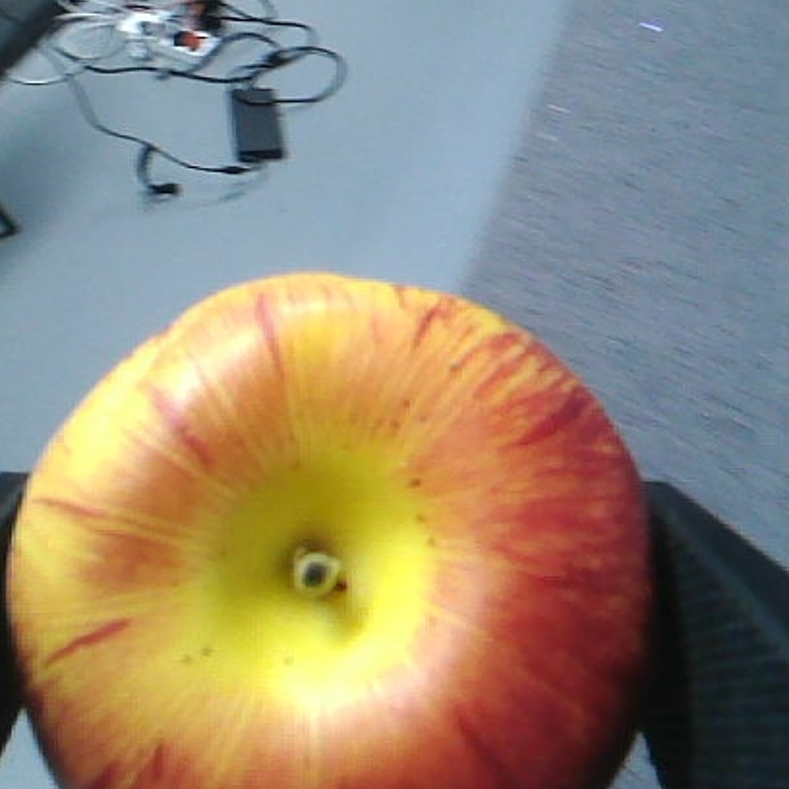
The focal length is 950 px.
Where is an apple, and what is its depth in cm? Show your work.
Location: (343, 457)
Edge pixels: (14, 537), (646, 537)
Apparent size = 646 − 14 = 632 px
Physical size ≈ 6.4 cm
Depth = focal length × physical size / apparent size = 950 × 6.4 / 632 = 9.6 cm
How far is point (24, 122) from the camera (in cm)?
198.4
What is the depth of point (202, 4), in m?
2.21
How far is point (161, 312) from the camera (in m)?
1.64
